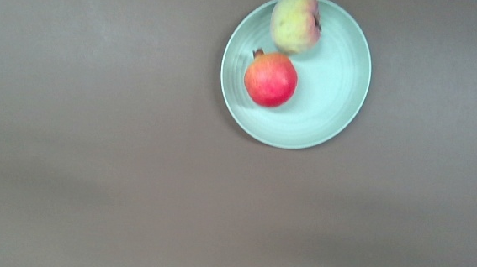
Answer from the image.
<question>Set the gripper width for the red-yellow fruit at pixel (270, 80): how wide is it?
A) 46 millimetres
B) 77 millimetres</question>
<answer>B) 77 millimetres</answer>
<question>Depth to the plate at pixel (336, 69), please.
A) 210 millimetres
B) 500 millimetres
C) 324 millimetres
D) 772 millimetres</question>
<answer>B) 500 millimetres</answer>
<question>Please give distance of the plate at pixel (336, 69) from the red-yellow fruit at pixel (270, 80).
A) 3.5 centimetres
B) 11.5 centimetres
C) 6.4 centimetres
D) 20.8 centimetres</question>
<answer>B) 11.5 centimetres</answer>
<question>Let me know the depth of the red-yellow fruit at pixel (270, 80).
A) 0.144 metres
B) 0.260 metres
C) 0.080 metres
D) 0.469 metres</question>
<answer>D) 0.469 metres</answer>
